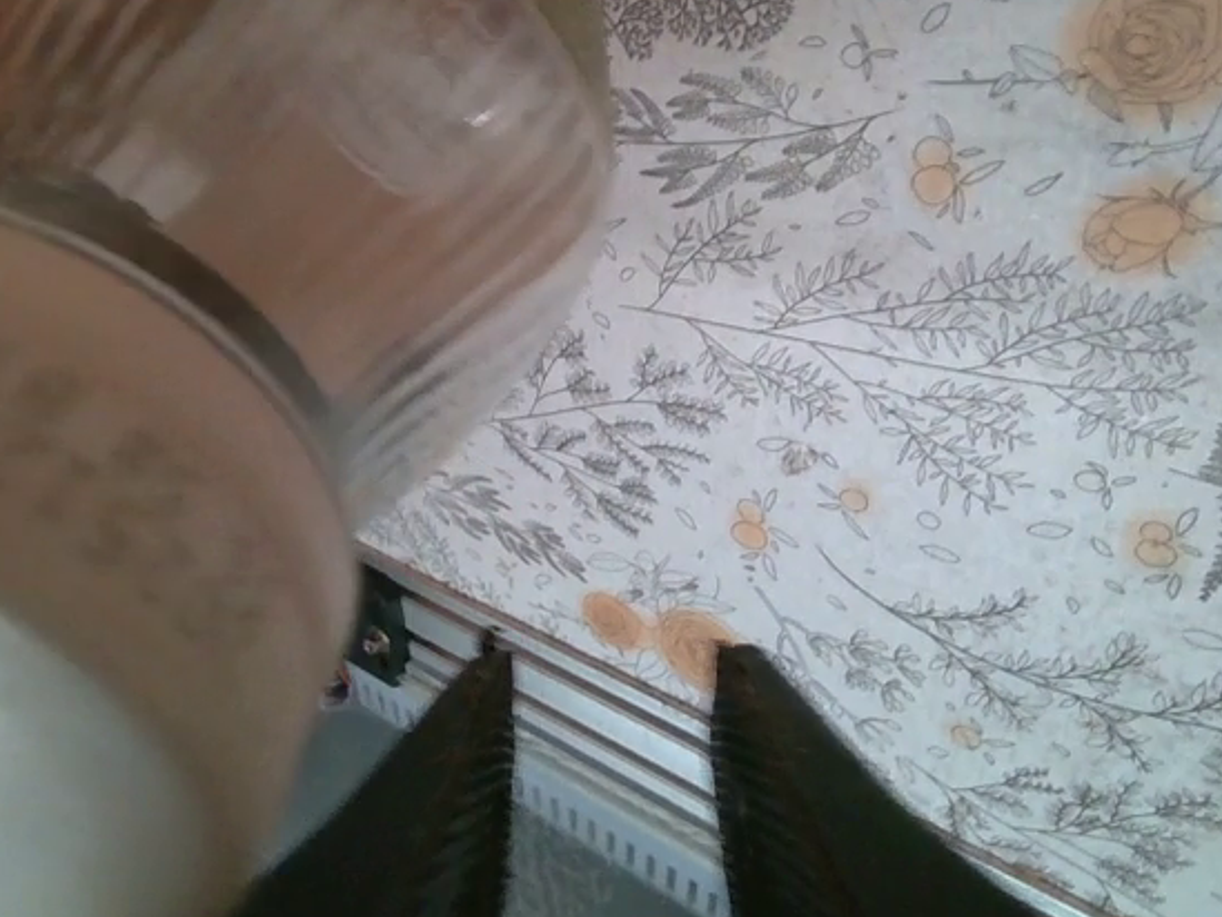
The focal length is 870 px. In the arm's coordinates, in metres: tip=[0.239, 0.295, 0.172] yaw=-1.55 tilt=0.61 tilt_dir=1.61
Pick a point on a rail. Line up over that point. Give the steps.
Rail: at (604, 740)
Where the gripper would land: (984, 278)
Offset right in the image: about -0.120 m
Offset up in the image: about -0.241 m
Image right, in the arm's axes = (cos(yaw), sin(yaw)) = (cos(-1.55), sin(-1.55)) = (0.021, -1.000)
Image up, in the arm's axes = (-sin(yaw), cos(yaw)) = (1.000, 0.021)
Move = offset right * image right + offset up * image up = -0.120 * (0.021, -1.000) + (-0.241) * (1.000, 0.021) = (-0.244, 0.115) m
New position = tip + move = (0.239, 0.295) + (-0.244, 0.115) = (-0.005, 0.410) m
Length of the move = sqrt((-0.244)^2 + 0.115^2) = 0.270 m
Already lined up (within 0.02 m)? 0.270 >= 0.02, so no
